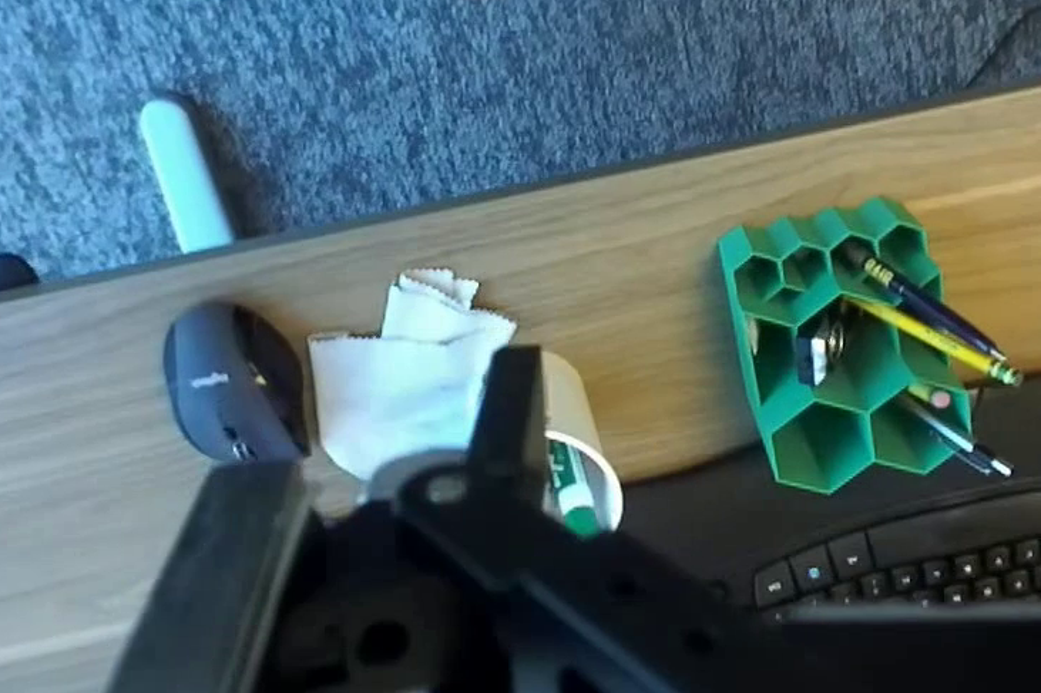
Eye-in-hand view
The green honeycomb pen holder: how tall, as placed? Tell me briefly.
It's 8.6 cm tall.
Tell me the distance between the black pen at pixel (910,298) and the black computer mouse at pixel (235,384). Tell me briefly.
About 35.5 cm.
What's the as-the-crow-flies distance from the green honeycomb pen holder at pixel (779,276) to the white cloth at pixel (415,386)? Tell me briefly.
Roughly 21.7 cm.
